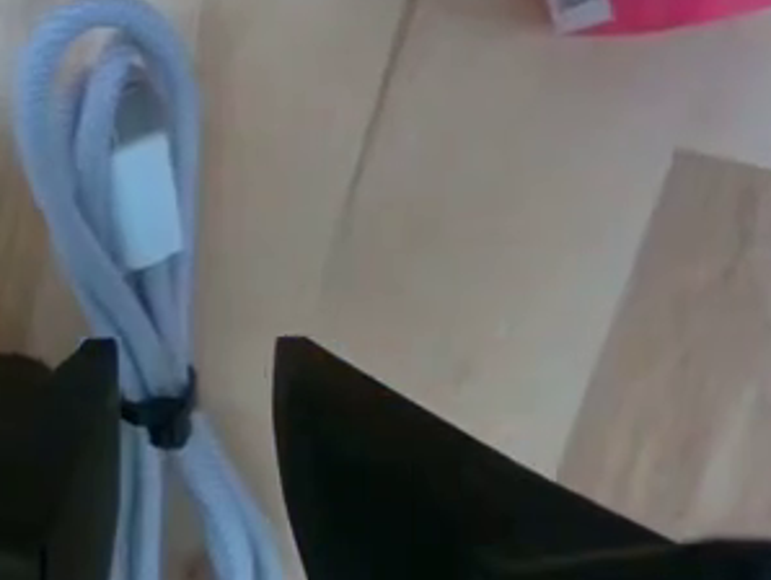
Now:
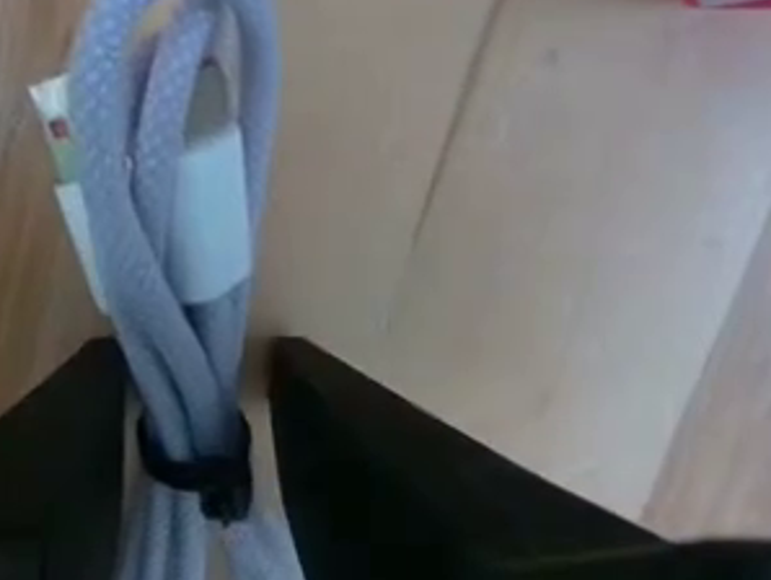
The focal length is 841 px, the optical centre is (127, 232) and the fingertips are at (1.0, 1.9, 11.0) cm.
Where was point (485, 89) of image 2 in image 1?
[395, 103]
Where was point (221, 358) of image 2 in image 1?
[163, 318]
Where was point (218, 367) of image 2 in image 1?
[160, 325]
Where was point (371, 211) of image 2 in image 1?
[305, 203]
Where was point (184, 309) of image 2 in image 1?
[127, 279]
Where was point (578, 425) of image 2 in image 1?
[497, 394]
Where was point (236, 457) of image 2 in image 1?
[181, 397]
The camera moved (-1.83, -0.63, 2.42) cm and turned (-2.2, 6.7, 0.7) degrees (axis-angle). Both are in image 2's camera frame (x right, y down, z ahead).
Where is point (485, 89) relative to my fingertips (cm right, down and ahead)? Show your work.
Same point in image 1: (395, 103)
Lens distortion: small
Without the rotation = (395, 103) rotated by (2.2, -6.7, -0.7) degrees = (290, 71)
Shift in x = 290 - 485 = -195 px
Pixels from centre = 290 - 127 = 163 px
Depth = (focal length * move right - pixels from centre * move ahead) / shift = (841 * (-1.83) - 163 * 2.42) / (-195) = (-1539.03 - 394.46) / (-195) = -1933.49 / (-195) = 9.9 cm
Right of the camera = (x - centre x) * depth / focal length = (485 - 127) * 9.9 / 841 = 4.2 cm
Down from the camera = (y - centre y) * depth / focal length = (89 - 232) * 9.9 / 841 = -1.7 cm
Offset = (right, down, depth) - fingertips = (4.2, -1.7, 9.9) - (1.0, 1.9, 11.0) = (3.2, -3.6, -1.1) cm
If I closed now, would that point be between the fingertips? no
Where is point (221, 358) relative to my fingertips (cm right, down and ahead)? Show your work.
Same point in image 1: (163, 318)
Lens distortion: small
Without the rotation = (163, 318) rotated by (2.2, -6.7, -0.7) degrees = (65, 286)
Shift in x = 65 - 221 = -156 px
Pixels from centre = 65 - 127 = -62 px
Depth = (focal length * move right - pixels from centre * move ahead) / shift = (841 * (-1.83) - (-62) * 2.42) / (-156) = (-1539.03 - (-150.04)) / (-156) = -1388.99 / (-156) = 8.9 cm
Right of the camera = (x - centre x) * depth / focal length = (221 - 127) * 8.9 / 841 = 1.0 cm
Down from the camera = (y - centre y) * depth / focal length = (358 - 232) * 8.9 / 841 = 1.3 cm
Offset = (right, down, depth) - fingertips = (1.0, 1.3, 8.9) - (1.0, 1.9, 11.0) = (0.0, -0.6, -2.1) cm
If I closed now, would that point be between the fingertips? maybe
